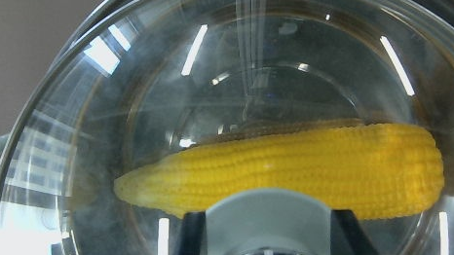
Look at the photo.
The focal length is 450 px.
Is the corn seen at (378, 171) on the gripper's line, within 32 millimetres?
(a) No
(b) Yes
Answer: a
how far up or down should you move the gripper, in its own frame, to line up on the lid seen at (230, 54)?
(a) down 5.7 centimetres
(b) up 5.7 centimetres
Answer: b
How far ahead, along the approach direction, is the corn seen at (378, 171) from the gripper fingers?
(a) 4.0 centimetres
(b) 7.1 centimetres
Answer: b
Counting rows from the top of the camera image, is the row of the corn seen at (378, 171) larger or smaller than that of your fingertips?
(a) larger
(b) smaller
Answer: b
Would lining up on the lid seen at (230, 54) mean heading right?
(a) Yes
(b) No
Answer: b
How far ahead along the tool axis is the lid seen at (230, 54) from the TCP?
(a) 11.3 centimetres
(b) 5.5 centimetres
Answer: a
